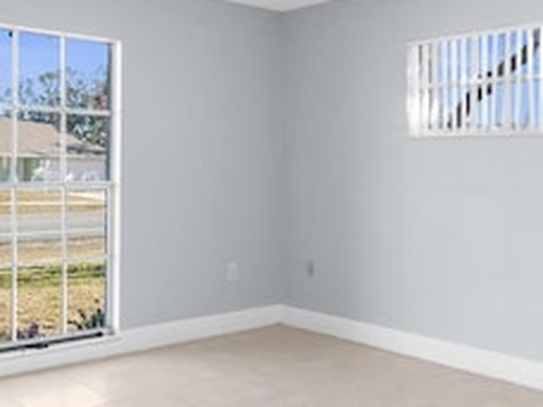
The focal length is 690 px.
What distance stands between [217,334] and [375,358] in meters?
1.31

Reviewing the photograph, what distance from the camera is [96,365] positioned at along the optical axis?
4819 millimetres

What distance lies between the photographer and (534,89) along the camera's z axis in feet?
14.4

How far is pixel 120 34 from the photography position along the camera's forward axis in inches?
196

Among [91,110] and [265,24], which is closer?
[91,110]

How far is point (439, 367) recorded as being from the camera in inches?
190

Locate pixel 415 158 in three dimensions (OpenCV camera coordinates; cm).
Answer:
(105, -34, 506)

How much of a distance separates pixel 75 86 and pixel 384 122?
7.62 ft

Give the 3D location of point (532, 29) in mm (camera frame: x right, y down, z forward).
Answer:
(1662, -1120, 4384)

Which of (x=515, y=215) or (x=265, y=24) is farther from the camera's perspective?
(x=265, y=24)

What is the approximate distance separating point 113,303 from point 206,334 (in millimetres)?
842

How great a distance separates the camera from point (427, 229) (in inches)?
197

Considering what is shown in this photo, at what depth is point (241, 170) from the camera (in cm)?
579

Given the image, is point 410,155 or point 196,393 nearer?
point 196,393

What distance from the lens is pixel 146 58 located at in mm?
5133

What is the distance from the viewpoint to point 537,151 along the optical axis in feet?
14.4

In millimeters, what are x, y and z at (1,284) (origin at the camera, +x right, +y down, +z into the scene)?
(-2452, 716, 6299)

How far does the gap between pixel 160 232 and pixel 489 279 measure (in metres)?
2.38

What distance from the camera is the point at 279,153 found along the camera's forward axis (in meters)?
6.08

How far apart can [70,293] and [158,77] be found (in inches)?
71.3

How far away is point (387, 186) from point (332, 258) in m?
0.81
